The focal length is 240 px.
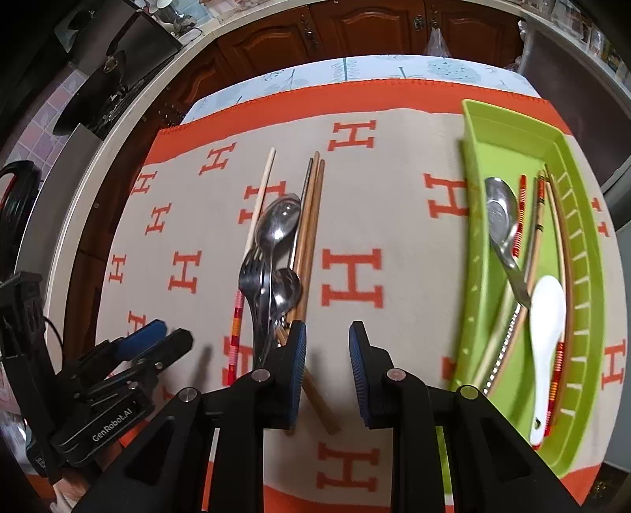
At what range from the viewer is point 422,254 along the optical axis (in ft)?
0.565

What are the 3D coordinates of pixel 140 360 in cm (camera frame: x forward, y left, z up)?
(11.5, 12.2, -5.8)

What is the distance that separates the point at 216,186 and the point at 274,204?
0.099 metres

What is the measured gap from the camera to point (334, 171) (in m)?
0.214

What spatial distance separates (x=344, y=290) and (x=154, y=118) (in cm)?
62.9

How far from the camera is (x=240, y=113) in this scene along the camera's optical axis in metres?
0.294

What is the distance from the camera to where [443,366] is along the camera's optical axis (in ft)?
0.479

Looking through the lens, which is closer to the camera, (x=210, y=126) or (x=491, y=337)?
(x=491, y=337)

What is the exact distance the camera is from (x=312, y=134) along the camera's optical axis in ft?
0.777

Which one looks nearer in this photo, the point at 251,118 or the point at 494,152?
the point at 494,152

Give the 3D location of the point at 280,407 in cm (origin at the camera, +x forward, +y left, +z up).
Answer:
(6.9, 1.5, -4.4)

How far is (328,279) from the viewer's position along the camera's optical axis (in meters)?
0.185

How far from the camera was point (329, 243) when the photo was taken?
0.193 metres

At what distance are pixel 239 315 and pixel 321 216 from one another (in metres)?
0.109

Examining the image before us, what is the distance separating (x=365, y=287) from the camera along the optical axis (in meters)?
0.176

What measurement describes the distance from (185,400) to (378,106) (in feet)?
1.010

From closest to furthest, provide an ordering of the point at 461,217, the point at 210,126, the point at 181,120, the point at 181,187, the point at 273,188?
the point at 461,217 → the point at 273,188 → the point at 181,187 → the point at 210,126 → the point at 181,120
